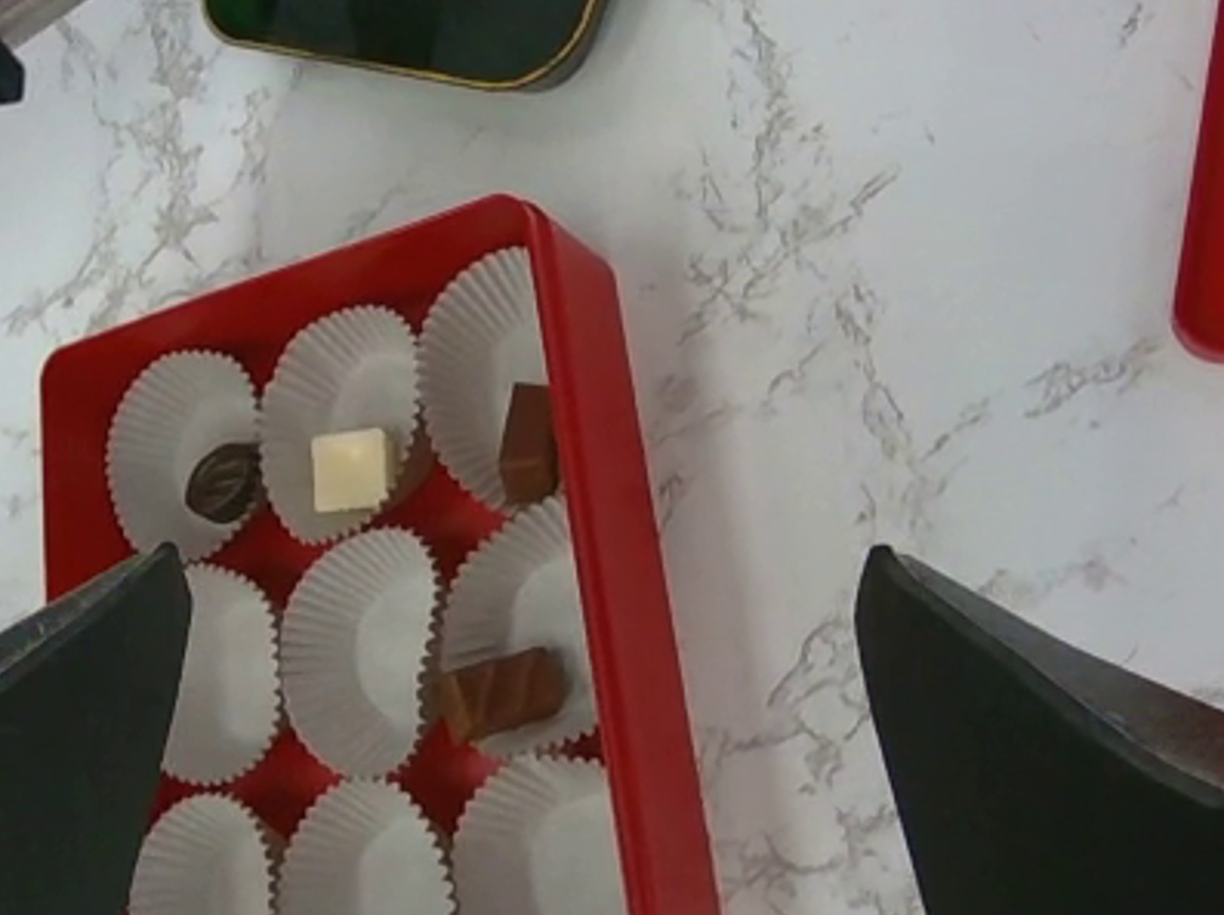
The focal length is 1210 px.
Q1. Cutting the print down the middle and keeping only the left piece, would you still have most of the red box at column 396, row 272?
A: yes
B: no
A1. A: yes

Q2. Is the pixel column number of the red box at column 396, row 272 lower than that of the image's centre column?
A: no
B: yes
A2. B: yes

